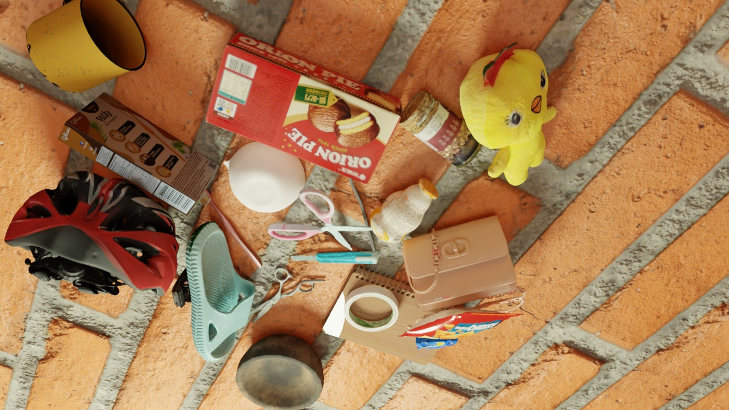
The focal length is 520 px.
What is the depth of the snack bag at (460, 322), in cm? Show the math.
Edges: (399, 335), (520, 314)
Actual span across the line of sight ≈ 18.8 cm
Span in pixels = √((520 − 399)² + (335 − 314)²) = 123 px
Depth = focal length × actual span ÷ span in pixels = 520 × 18.8 ÷ 123 = 79.5 cm
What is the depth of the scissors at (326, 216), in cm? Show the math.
Edges: (307, 188), (368, 233)
Actual span across the line of sight ≈ 11.5 cm
Span in pixels = √((368 − 307)² + (233 − 188)²) = 76 px
Depth = focal length × actual span ÷ span in pixels = 520 × 11.5 ÷ 76 = 78.7 cm
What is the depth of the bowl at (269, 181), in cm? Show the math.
Edges: (228, 176), (305, 176)
Actual span across the line of sight ≈ 11.4 cm
Span in pixels = 305 − 228 = 77 px
Depth = focal length × actual span ÷ span in pixels = 520 × 11.4 ÷ 77 = 77.0 cm
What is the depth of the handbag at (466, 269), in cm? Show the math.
Edges: (407, 277), (508, 252)
Actual span across the line of sight ≈ 16.9 cm
Span in pixels = √((508 − 407)² + (277 − 252)²) = 104 px
Depth = focal length × actual span ÷ span in pixels = 520 × 16.9 ÷ 104 = 84.5 cm
